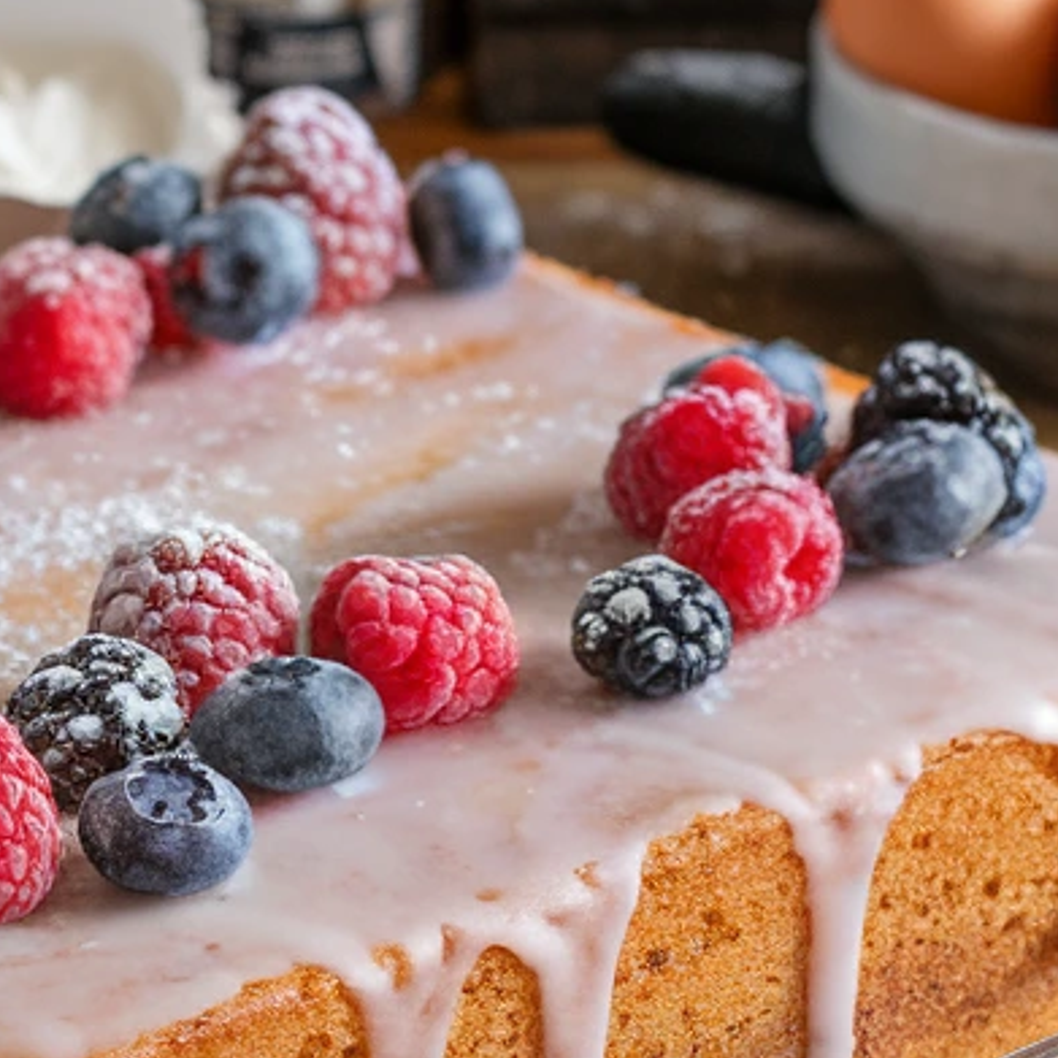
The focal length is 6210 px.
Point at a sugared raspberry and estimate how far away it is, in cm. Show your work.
Pixel: (328, 190)
Edges: (269, 93), (388, 288)
Size in pixels = √((388 - 269)² + (288 - 93)²) = 228 px
Real size ≈ 2.8 cm
Distance = focal length · real size / size in pixels = 6210 · 2.8 / 228 = 76.3 cm
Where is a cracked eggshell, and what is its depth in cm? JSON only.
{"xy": [44, 17], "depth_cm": 87.4}
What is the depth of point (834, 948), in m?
0.644
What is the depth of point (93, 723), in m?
0.626
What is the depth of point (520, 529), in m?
0.689
